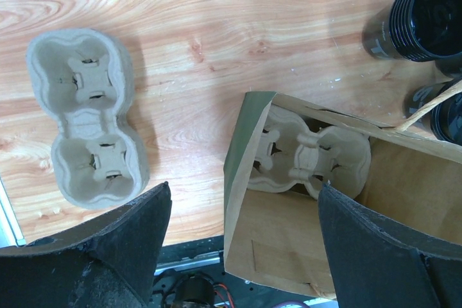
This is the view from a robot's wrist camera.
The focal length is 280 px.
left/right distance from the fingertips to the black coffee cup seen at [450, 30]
23.8 cm to the right.
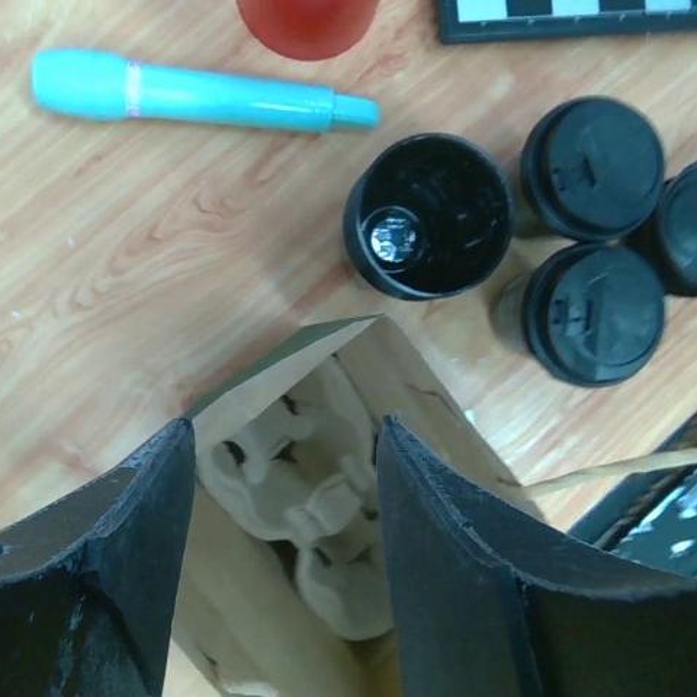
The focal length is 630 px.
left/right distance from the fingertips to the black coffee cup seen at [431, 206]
9.2 cm to the right.
